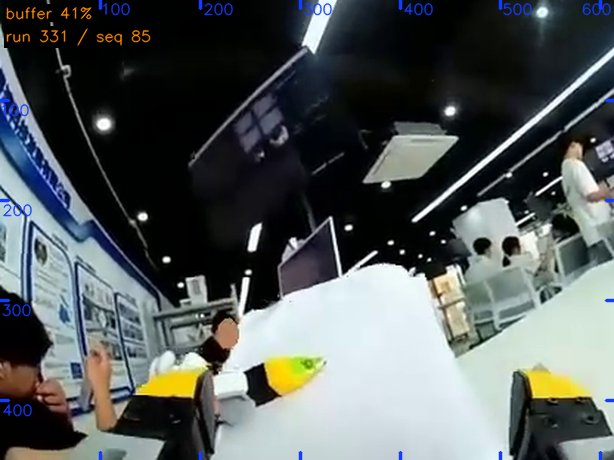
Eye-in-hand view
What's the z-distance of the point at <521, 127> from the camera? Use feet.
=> 11.1 feet.
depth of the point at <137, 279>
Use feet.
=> 13.4 feet.
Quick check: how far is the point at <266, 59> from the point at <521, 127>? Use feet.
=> 11.4 feet.
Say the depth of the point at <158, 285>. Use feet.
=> 17.2 feet.
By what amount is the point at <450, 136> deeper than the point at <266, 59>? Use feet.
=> 2.9 feet.
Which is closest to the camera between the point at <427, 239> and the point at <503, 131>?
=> The point at <503, 131>.
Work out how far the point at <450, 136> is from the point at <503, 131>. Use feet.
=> 4.5 feet.
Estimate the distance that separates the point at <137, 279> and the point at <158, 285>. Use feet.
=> 4.0 feet.
